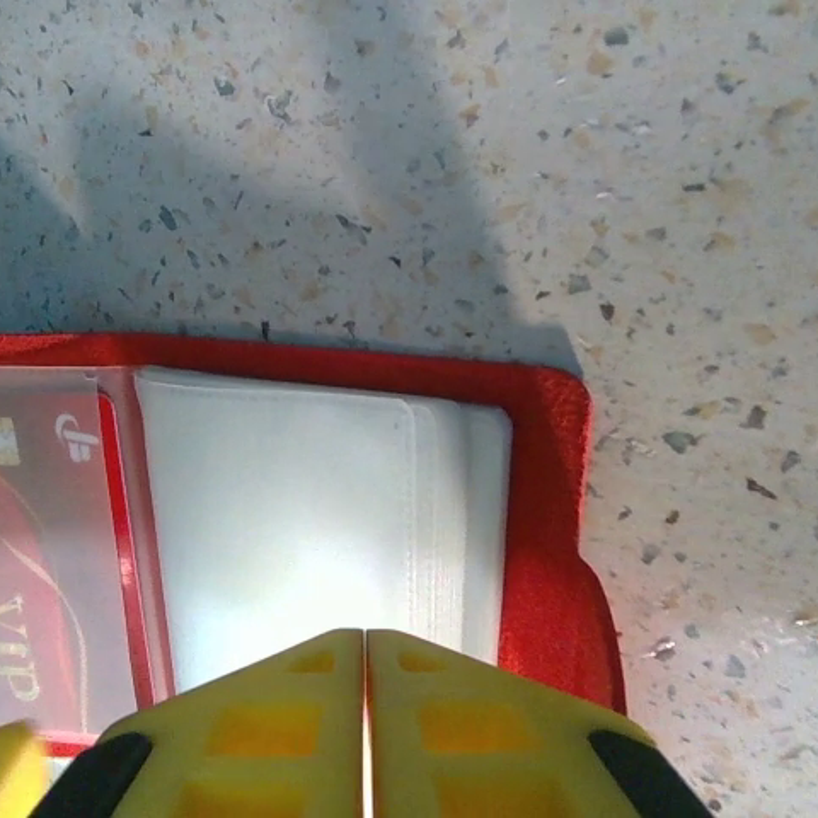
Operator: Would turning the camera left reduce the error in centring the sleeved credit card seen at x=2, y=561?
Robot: Yes.
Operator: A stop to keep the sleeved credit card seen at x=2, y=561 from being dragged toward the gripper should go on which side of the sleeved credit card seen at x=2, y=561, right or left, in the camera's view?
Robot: Right.
